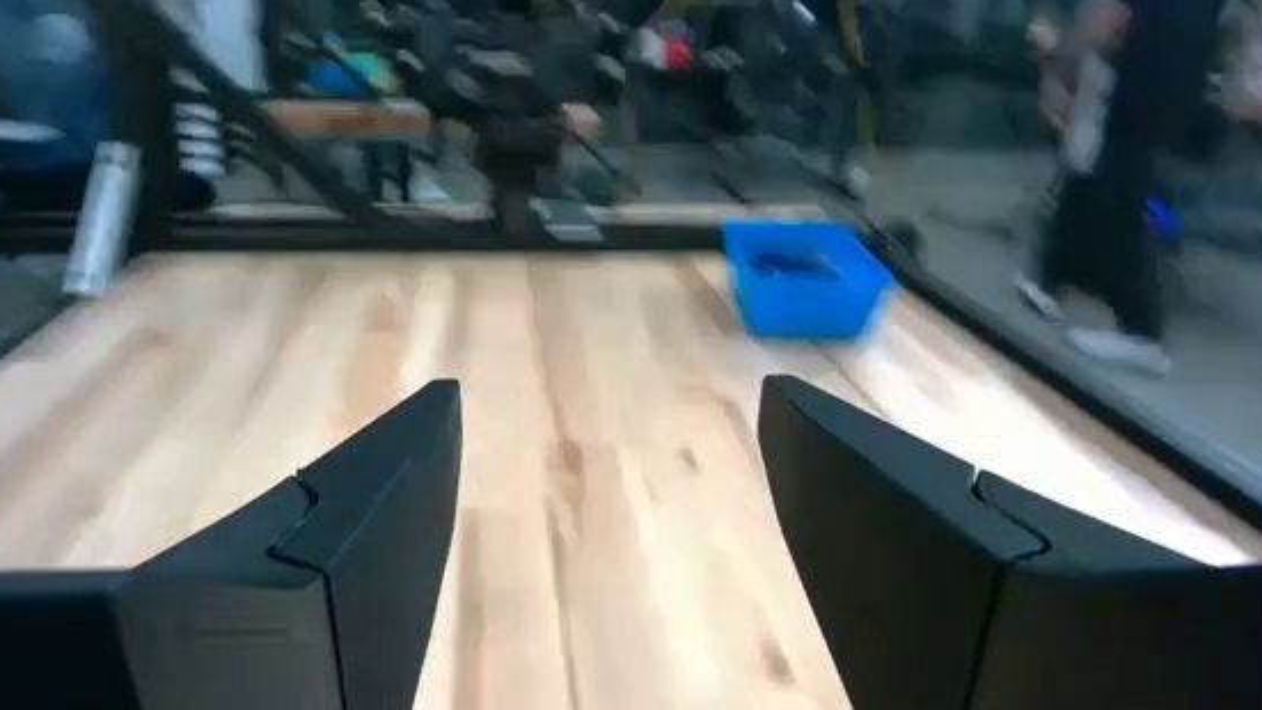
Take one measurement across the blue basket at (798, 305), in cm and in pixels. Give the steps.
Real size ≈ 12.3 cm
Opposite edges: (734, 280), (894, 280)
Apparent size = 894 - 734 = 160 px
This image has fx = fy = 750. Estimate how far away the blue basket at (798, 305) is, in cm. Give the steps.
Distance from the camera = focal length * real size / apparent size = 750 * 12.3 / 160 = 57.7 cm
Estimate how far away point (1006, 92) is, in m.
4.605
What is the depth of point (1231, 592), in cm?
4.1
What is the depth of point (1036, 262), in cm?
333.1
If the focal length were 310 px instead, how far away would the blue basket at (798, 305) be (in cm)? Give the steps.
Distance from the camera = focal length * real size / apparent size = 310 * 12.3 / 160 = 23.8 cm
